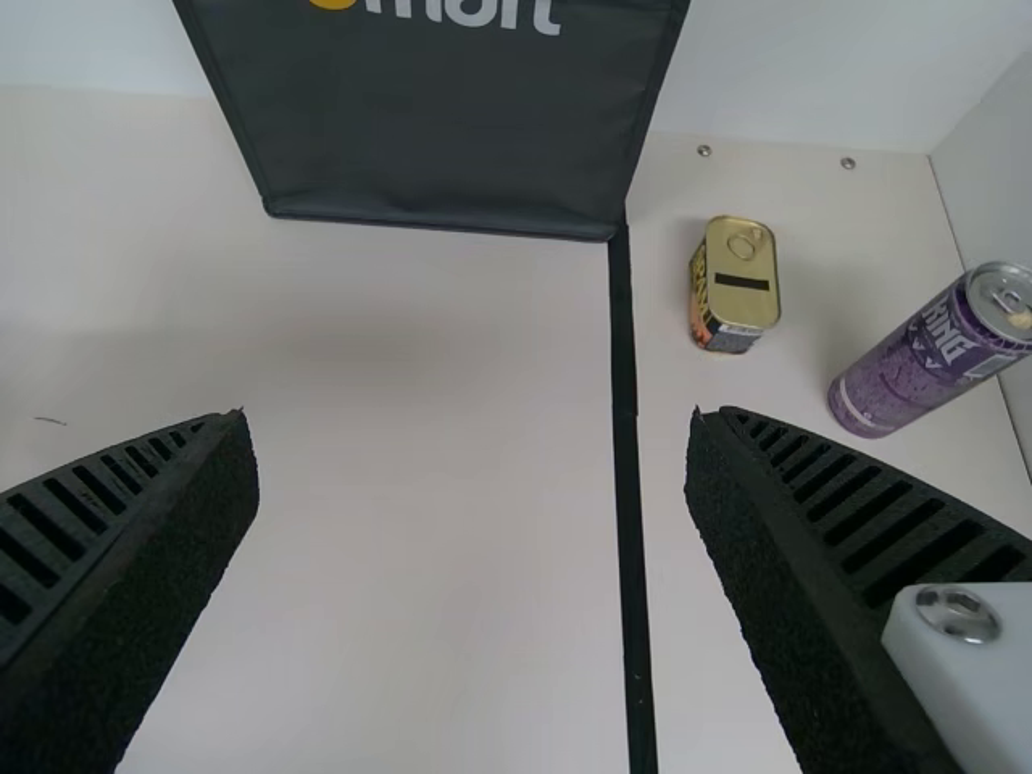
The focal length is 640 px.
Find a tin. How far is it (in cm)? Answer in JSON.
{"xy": [736, 282], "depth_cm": 48.0}
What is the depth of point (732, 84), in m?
0.562
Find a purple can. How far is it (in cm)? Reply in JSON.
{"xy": [926, 360], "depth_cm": 39.3}
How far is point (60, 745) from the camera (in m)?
0.063
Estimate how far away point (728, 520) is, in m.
0.096
